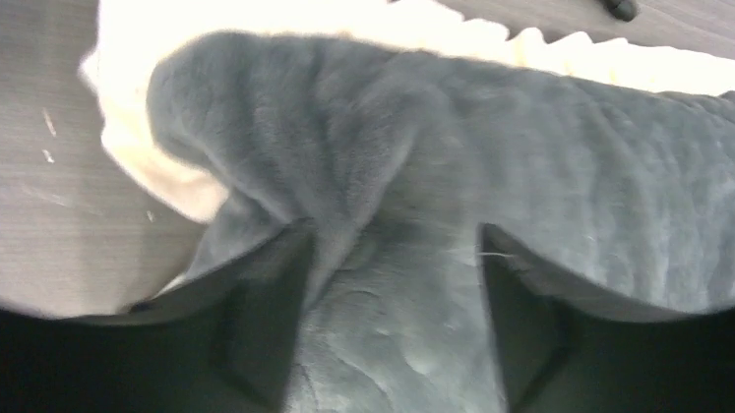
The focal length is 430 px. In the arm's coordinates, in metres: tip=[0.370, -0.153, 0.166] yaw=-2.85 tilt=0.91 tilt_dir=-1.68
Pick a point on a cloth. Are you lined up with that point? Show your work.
Cloth: at (398, 145)
Where the gripper would land if it went straight down: (329, 206)
Gap right in the image: about 0.037 m
Gap up in the image: about 0.032 m
Image right, in the arm's axes = (cos(yaw), sin(yaw)) = (cos(-2.85), sin(-2.85)) = (-0.958, -0.287)
Image up, in the arm's axes = (-sin(yaw), cos(yaw)) = (0.287, -0.958)
Move = gap right * image right + gap up * image up = 0.037 * (-0.958, -0.287) + 0.032 * (0.287, -0.958) = (-0.026, -0.041) m
Target = tip + move = (0.370, -0.153) + (-0.026, -0.041) = (0.344, -0.194) m
Distance to move = sqrt((-0.026)^2 + (-0.041)^2) = 0.049 m
Lined up (within 0.02 m)? 0.049 >= 0.02, so no
